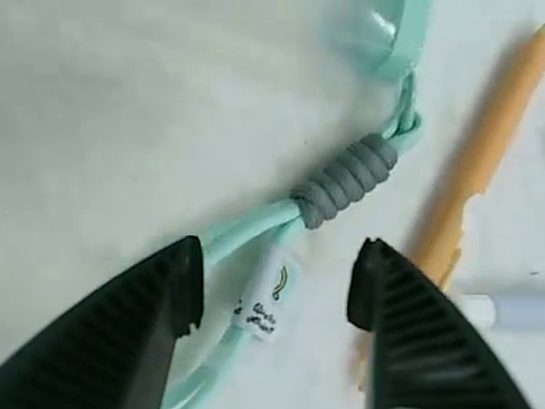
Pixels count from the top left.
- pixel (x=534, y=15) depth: 22.8 cm
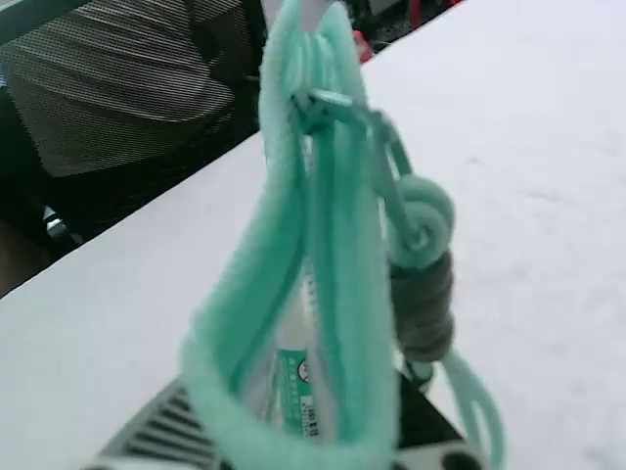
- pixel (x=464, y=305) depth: 25.4 cm
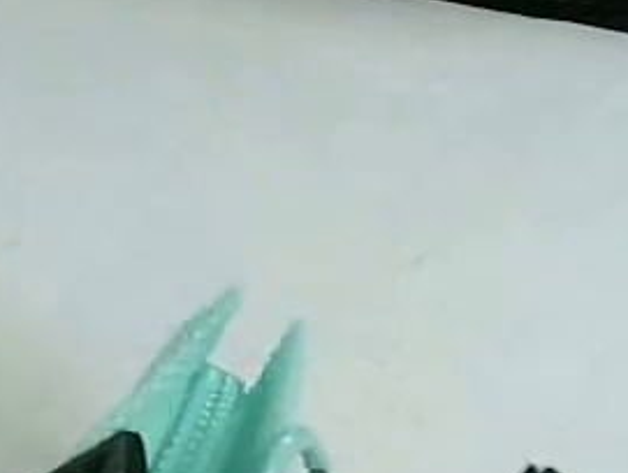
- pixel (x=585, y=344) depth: 33.4 cm
